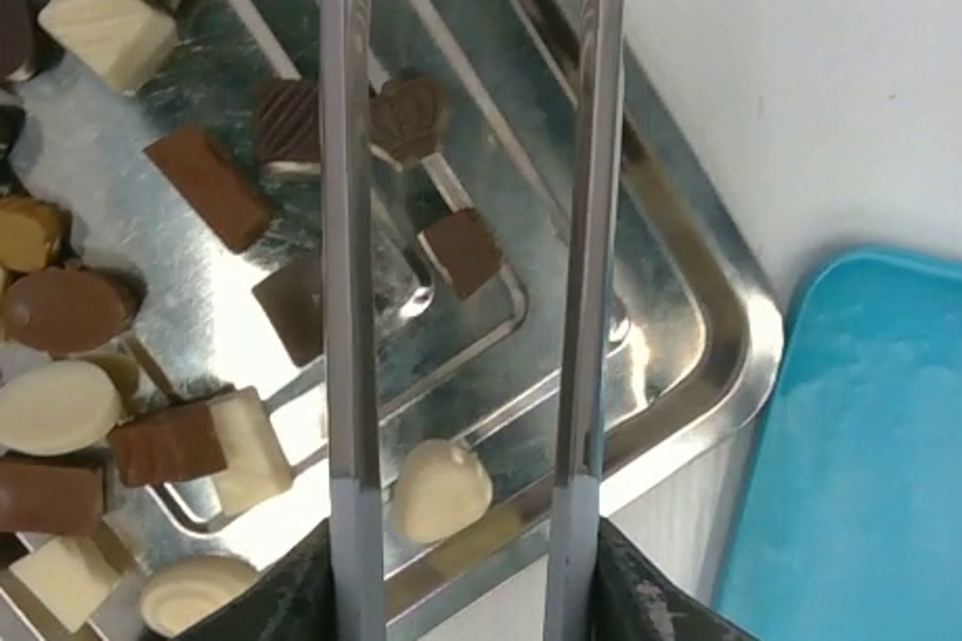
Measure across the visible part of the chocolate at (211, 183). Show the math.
Physical size ≈ 3.6 cm
Endpoints: (168, 136), (259, 237)
Size in pixels = √((259 - 168)² + (237 - 136)²) = 136 px
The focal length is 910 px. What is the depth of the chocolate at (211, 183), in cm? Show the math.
Depth = focal length · physical size / size in pixels = 910 · 3.6 / 136 = 24.1 cm
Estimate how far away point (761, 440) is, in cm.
29.1
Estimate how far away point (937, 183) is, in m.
0.28
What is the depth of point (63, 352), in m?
0.26
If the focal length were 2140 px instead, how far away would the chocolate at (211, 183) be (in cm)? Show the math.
Depth = focal length · physical size / size in pixels = 2140 · 3.6 / 136 = 56.6 cm
